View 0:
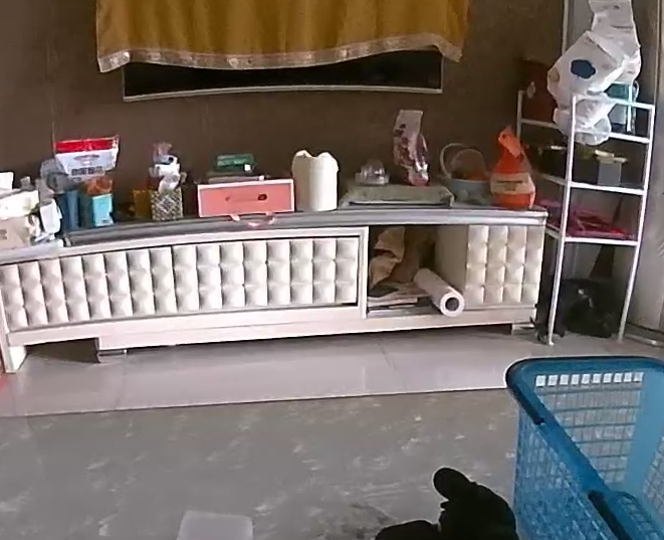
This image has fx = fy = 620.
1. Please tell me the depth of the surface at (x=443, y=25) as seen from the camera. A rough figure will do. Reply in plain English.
Roughly 1.9m.
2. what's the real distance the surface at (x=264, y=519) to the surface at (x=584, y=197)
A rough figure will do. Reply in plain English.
roughly 1.8m
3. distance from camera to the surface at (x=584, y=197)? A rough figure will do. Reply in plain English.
About 1.9m.
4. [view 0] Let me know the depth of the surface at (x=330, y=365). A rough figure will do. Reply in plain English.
The camera is 1.7m from the surface at (x=330, y=365).
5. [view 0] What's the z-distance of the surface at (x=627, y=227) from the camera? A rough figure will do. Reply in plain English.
About 1.9m from the camera.
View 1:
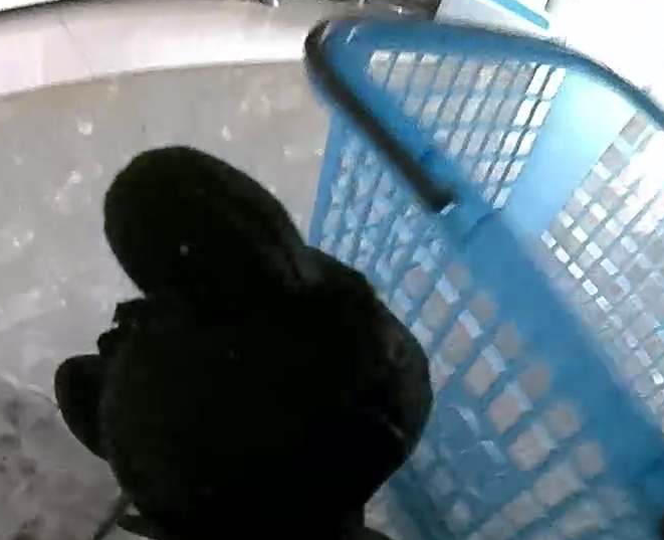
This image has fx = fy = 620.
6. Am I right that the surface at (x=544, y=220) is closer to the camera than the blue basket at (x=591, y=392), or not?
no
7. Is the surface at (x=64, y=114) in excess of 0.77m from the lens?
no
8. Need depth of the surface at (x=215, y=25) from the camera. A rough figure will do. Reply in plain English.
I'd estimate 1.4m.
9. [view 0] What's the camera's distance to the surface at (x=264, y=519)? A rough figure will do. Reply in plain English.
Close to 0.5m.
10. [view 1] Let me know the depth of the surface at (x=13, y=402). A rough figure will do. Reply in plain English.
Around 0.2m.
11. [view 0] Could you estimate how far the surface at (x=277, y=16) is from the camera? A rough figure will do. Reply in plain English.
It's 1.8m away.
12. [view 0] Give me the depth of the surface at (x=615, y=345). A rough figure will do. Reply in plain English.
Roughly 1.9m from the viewpoint.
